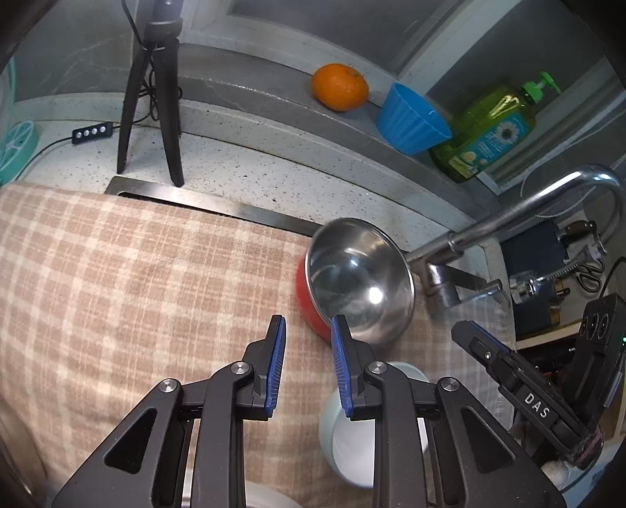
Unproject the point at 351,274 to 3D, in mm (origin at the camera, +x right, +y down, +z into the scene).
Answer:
(40, 14, 225)

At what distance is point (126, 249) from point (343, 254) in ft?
0.650

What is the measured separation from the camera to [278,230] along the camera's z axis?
23.4 cm

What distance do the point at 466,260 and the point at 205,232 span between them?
0.494 meters

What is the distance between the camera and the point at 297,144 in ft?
0.970

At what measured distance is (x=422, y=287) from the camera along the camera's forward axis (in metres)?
0.291

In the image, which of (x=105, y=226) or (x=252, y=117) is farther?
(x=252, y=117)

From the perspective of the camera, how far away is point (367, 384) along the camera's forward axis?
2.82 inches

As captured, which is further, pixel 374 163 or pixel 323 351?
pixel 374 163

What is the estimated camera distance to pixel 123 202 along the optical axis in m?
0.178

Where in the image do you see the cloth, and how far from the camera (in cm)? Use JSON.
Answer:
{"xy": [117, 281], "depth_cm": 15.3}

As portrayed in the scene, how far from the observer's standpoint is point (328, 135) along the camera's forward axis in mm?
291

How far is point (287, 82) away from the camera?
26.2 cm

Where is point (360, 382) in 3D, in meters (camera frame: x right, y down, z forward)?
(0.017, 0.042, 0.072)

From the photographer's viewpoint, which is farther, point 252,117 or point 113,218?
point 252,117

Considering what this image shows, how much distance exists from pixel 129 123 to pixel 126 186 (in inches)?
3.03

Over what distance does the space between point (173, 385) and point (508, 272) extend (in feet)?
2.213

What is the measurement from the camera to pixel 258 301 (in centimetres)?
20.1
